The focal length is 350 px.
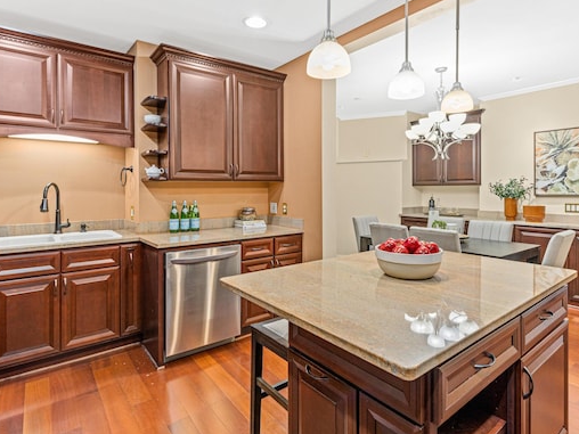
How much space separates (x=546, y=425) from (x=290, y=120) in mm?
3004

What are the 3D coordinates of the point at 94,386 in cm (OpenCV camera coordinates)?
(-129, 112, 241)

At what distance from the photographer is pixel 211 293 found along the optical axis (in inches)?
112

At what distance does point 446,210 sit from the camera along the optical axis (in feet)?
18.4

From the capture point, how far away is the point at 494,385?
4.54ft

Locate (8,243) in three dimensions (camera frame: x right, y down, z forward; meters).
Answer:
(-2.07, 0.19, 2.66)

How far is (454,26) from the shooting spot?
281cm

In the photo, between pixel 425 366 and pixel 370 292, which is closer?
pixel 425 366

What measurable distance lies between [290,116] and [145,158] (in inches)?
57.0

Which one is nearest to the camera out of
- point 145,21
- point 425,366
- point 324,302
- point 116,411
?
point 425,366

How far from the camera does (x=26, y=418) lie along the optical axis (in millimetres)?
2082

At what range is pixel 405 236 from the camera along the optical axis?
325 centimetres

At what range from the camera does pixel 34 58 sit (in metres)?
2.67

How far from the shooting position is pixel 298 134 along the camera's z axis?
3.50 metres

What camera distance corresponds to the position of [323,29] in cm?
278

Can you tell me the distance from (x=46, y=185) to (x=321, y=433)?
2954 mm

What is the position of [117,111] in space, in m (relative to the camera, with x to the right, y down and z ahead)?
(-1.47, -0.91, 3.05)

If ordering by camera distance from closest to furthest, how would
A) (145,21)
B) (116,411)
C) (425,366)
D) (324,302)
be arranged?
(425,366) < (324,302) < (116,411) < (145,21)

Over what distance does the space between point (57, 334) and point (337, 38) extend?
10.3 ft

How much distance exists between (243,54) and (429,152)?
11.3 ft

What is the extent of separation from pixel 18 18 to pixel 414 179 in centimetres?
512

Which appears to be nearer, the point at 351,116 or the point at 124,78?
the point at 124,78
